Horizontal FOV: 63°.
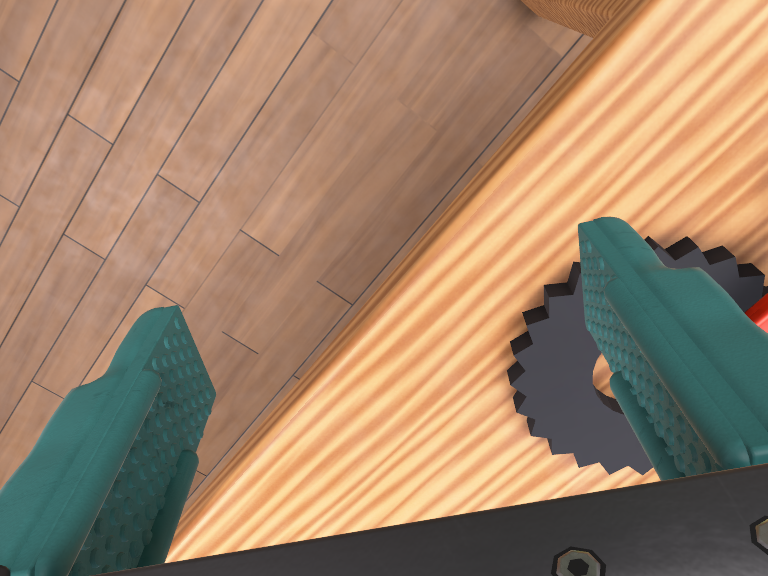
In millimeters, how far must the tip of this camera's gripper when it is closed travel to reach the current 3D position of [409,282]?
276

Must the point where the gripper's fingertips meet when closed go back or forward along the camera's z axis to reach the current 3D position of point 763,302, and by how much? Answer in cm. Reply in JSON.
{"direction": "forward", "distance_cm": 21.5}

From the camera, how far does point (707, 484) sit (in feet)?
0.203

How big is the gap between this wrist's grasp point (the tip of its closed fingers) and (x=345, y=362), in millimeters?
310

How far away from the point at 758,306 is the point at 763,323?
0.44 inches

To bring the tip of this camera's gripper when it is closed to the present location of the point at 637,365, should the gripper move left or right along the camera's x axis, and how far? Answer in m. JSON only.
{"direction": "right", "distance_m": 0.046}

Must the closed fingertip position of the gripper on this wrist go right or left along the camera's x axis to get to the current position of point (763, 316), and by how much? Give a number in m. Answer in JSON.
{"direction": "right", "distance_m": 0.219}

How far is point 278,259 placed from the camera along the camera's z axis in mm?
1240

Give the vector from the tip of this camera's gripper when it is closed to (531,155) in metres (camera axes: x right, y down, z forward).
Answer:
(0.090, -0.087, 0.231)

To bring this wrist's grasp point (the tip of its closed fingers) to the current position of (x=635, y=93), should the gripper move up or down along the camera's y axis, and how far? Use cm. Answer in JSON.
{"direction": "up", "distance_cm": 11.9}

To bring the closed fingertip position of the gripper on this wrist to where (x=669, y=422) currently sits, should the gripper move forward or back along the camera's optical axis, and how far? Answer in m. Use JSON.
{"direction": "back", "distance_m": 0.050}

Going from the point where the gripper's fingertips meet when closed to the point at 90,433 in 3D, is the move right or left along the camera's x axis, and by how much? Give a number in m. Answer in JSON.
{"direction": "left", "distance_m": 0.052}

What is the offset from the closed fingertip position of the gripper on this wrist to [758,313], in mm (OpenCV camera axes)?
(218, 9, 213)

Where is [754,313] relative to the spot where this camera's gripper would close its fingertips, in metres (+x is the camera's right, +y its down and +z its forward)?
(0.218, 0.009, 0.216)

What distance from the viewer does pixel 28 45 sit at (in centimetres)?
106.9

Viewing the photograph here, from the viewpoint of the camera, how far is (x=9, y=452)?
1496 millimetres

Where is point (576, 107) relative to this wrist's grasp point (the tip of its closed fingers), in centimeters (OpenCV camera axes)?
(11.3, -11.3, 21.6)

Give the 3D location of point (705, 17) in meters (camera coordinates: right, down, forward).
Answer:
(0.177, -0.149, 0.345)
